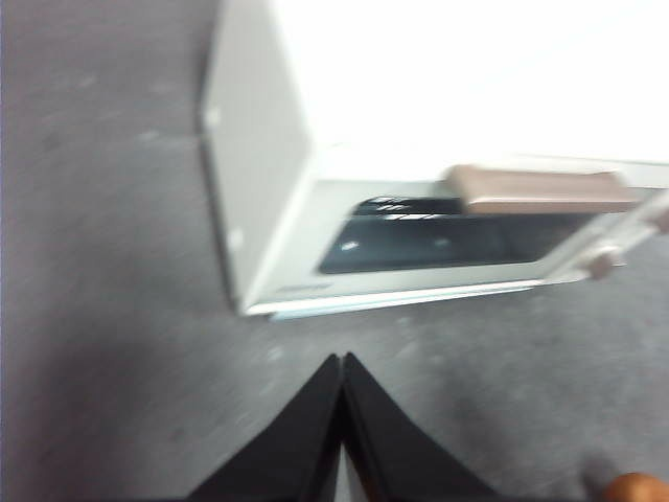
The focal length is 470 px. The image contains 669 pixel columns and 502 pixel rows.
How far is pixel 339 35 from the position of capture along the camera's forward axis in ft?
0.812

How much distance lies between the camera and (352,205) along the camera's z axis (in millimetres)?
270

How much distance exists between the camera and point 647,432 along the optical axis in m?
0.455

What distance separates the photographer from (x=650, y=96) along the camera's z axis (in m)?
0.326

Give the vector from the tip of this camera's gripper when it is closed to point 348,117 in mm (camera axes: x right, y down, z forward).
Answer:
(2, -91, 94)

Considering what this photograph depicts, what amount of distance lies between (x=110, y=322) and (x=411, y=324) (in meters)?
0.244

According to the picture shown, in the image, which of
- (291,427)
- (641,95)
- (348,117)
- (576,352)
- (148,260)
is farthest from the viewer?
(576,352)

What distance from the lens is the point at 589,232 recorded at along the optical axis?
1.318 feet

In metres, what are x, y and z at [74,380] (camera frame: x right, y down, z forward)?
(-0.172, 0.082, 0.306)

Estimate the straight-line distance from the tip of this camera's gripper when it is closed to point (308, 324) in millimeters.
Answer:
271

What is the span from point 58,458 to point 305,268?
0.606 ft

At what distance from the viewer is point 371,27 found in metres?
0.260

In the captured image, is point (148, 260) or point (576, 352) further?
point (576, 352)

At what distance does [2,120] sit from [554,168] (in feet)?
1.405

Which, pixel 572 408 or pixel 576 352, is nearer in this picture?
pixel 572 408

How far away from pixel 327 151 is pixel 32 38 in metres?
0.411

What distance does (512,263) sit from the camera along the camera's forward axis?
1.379ft

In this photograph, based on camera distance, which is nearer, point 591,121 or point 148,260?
point 591,121

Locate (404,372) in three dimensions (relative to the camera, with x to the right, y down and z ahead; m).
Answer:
(0.051, 0.101, 0.397)

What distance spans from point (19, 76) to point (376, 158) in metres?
0.381

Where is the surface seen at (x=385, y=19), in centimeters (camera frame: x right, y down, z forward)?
(2.4, -13.2, 27.0)

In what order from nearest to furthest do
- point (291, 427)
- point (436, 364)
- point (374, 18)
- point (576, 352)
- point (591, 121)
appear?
point (291, 427) → point (374, 18) → point (591, 121) → point (436, 364) → point (576, 352)

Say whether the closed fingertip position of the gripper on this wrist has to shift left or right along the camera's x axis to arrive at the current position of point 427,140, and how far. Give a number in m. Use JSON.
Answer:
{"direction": "right", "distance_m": 0.040}

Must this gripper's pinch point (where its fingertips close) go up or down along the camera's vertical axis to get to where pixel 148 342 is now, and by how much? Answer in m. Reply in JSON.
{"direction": "down", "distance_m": 0.034}

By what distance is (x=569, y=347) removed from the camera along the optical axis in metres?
0.482

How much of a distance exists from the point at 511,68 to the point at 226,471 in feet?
0.918

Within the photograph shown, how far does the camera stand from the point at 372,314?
0.420 metres
